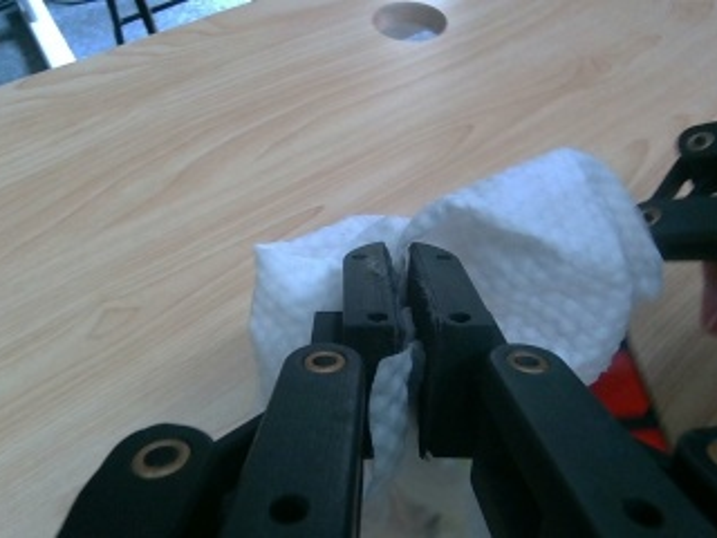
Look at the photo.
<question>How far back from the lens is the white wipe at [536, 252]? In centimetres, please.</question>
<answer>9.3 cm.</answer>
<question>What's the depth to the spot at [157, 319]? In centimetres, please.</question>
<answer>19.5 cm.</answer>
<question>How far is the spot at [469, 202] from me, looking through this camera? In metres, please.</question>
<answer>0.097 m.</answer>
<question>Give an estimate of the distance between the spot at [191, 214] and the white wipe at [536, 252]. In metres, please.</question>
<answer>0.176 m.</answer>
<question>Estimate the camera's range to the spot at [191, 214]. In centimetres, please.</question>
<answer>22.6 cm.</answer>
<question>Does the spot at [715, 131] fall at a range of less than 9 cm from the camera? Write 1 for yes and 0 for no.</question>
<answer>0</answer>
